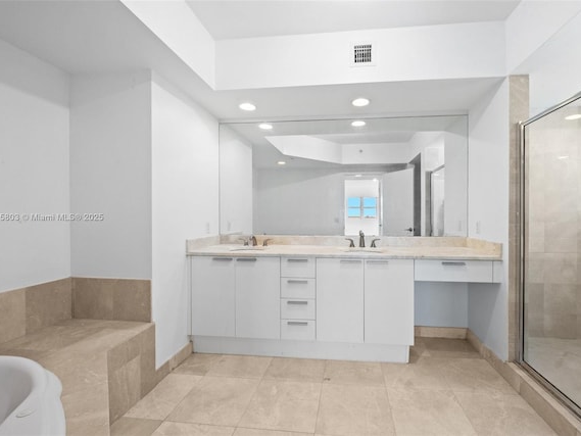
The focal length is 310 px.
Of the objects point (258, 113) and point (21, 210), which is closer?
point (21, 210)

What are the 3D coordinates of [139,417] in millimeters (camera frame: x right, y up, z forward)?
(-869, -1147, 1805)

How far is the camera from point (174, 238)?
2.38 m

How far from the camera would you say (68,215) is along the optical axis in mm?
2178

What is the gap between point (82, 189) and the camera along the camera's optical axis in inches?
85.6

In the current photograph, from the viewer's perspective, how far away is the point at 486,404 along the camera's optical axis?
6.12 feet

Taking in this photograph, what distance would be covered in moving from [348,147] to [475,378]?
2194 millimetres

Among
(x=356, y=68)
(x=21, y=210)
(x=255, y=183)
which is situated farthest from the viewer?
(x=255, y=183)

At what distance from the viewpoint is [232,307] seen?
258 cm

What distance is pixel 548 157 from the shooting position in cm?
197

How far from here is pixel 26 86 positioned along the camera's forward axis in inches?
73.3

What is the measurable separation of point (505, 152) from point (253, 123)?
7.25ft

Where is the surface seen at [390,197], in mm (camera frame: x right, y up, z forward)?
(996, 203, 3037)

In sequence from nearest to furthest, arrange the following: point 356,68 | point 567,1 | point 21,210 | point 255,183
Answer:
point 567,1 < point 21,210 < point 356,68 < point 255,183

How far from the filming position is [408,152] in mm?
2983

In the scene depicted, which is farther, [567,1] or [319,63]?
[319,63]

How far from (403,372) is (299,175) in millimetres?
1980

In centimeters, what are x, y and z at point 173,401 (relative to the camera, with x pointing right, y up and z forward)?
(-73, -114, 194)

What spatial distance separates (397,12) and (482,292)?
2267mm

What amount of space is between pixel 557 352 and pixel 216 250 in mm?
2540

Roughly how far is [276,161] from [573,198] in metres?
2.39

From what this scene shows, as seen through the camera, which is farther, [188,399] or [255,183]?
[255,183]

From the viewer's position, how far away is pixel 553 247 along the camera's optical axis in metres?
1.97
